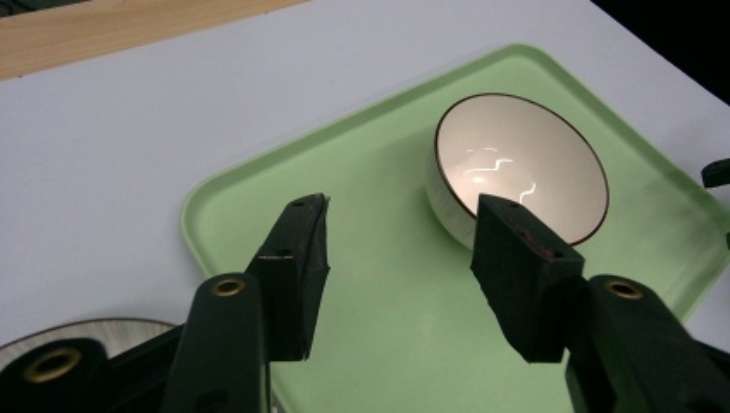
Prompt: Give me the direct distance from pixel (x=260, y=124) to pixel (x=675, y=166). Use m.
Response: 0.36 m

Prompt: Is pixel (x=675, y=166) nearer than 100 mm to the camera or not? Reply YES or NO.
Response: NO

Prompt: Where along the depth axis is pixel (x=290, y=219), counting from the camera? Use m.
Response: 0.09 m

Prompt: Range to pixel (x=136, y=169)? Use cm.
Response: 25 cm

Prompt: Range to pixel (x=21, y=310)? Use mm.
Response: 201 mm

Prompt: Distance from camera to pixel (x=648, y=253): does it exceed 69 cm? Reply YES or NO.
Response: NO

